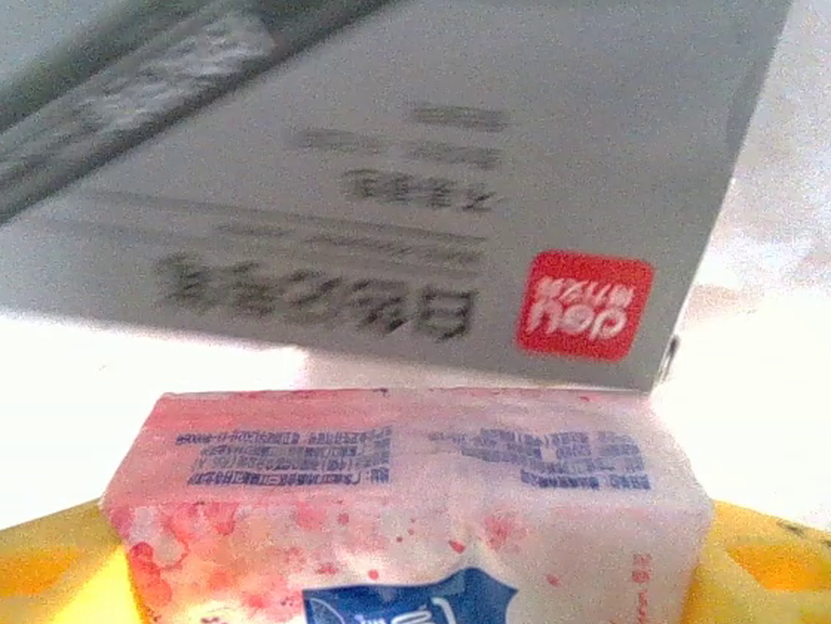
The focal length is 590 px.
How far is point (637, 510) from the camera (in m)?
0.07
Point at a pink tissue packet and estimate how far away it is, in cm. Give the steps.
Position in the image: (402, 522)
Opposite edges: (104, 514), (710, 514)
Size in the image = 710 − 104 = 606 px
Real size ≈ 7.1 cm
Distance = focal length × real size ÷ size in the image = 590 × 7.1 ÷ 606 = 6.9 cm
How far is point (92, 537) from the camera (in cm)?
7.2
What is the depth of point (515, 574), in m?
0.07
